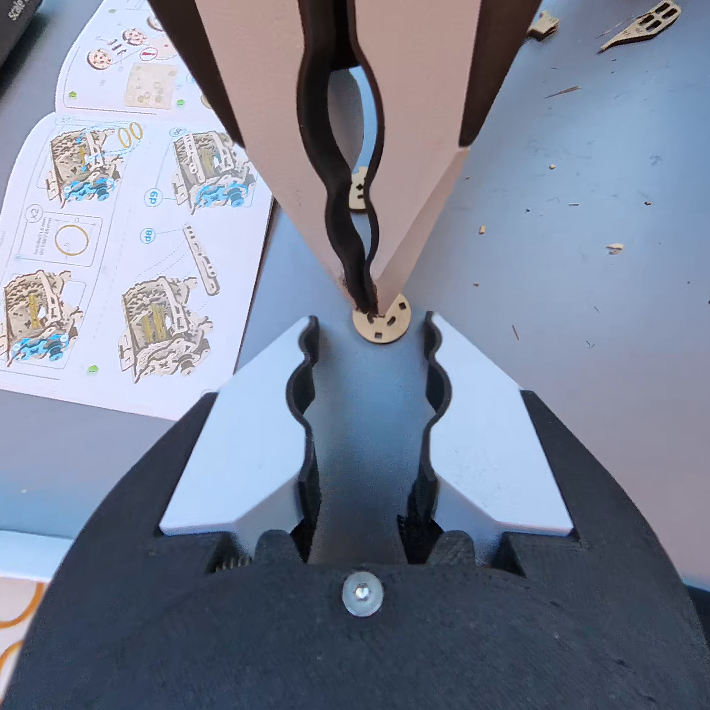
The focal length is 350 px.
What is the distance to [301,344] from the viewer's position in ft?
0.376

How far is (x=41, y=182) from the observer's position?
0.630 feet

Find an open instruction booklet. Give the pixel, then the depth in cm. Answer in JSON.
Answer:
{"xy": [91, 225], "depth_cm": 18.4}

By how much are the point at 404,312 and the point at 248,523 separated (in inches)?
4.32

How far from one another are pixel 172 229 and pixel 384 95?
139 millimetres

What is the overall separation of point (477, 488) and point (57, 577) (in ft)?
0.238

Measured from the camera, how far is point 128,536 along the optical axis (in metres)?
0.064

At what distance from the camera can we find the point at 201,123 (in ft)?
0.626

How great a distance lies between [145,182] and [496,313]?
0.609 feet

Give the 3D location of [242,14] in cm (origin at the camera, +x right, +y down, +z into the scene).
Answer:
(-2.4, -7.4, 7.7)

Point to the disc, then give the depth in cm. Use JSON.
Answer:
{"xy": [383, 325], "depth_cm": 15.5}

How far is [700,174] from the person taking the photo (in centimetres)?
15.3

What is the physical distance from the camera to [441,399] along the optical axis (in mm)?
100

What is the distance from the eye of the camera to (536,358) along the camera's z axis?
14.4 centimetres

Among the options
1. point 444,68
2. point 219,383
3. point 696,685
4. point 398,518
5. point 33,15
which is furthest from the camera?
point 33,15

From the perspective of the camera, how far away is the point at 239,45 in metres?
0.081

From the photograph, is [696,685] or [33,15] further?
[33,15]

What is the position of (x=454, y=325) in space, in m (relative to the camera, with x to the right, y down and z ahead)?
(0.044, -0.013, 0.152)

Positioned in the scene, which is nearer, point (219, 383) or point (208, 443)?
point (208, 443)
